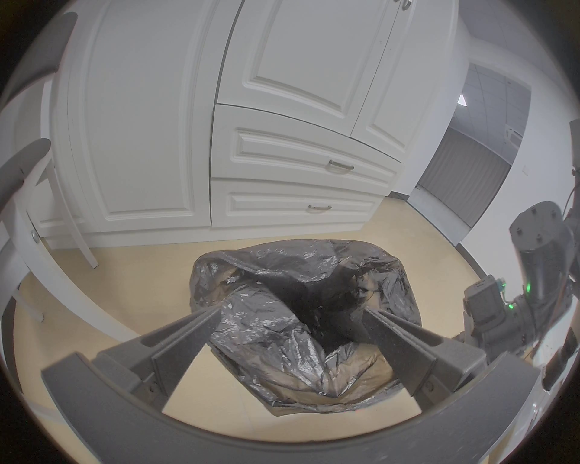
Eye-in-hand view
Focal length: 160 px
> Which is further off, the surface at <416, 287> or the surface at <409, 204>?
The surface at <409, 204>, it's more distant.
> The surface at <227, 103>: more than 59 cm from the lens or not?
no
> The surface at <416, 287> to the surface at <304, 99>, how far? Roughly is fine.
95 cm or so.
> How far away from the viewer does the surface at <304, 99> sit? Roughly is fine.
32 cm or so.
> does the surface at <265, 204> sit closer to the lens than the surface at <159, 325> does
no
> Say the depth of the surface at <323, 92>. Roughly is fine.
Roughly 32 cm.
